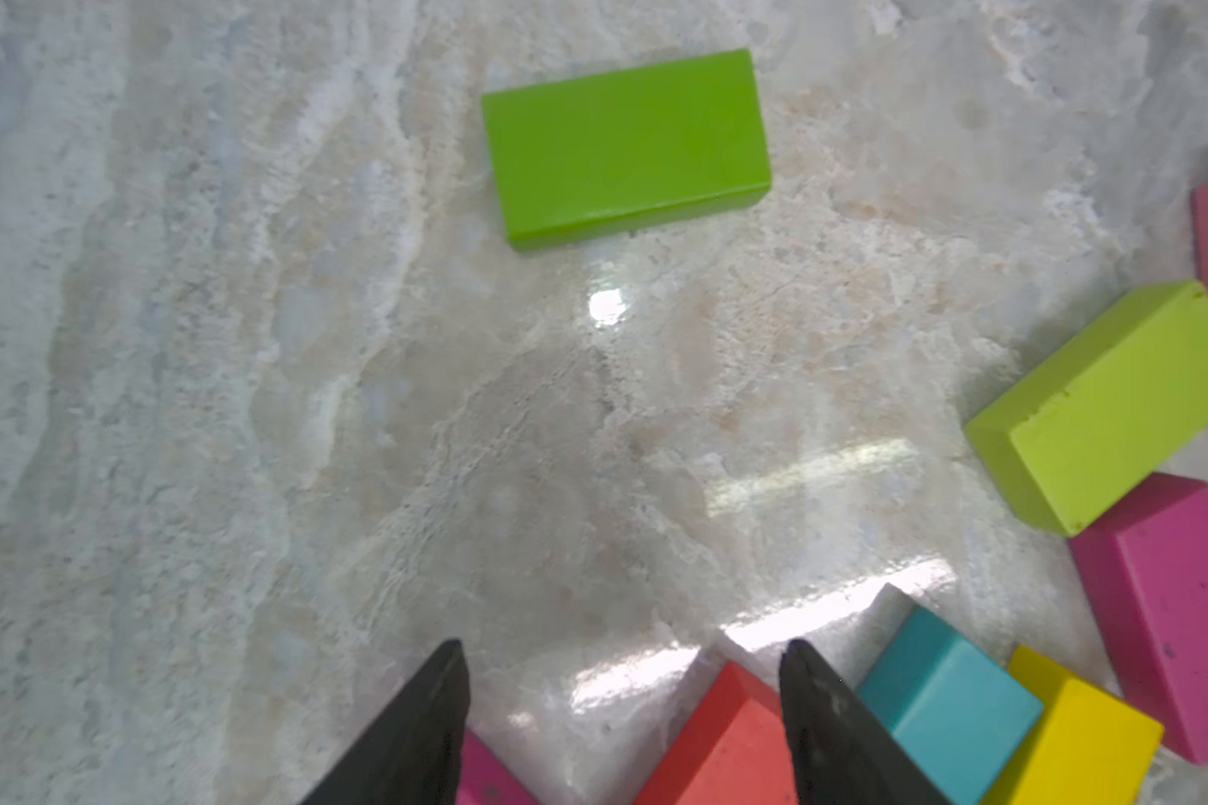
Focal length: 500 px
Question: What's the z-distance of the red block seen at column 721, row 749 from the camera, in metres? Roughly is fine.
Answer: Roughly 0.11 m from the viewpoint.

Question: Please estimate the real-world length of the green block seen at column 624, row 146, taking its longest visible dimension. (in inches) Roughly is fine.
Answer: I make the green block seen at column 624, row 146 about 2 in.

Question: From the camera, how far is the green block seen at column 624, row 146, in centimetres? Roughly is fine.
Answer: The depth is 11 cm.

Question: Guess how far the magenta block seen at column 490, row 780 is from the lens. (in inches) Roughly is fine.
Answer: The camera is 5 in from the magenta block seen at column 490, row 780.

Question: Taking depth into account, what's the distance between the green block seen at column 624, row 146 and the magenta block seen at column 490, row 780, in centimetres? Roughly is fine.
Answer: roughly 14 cm

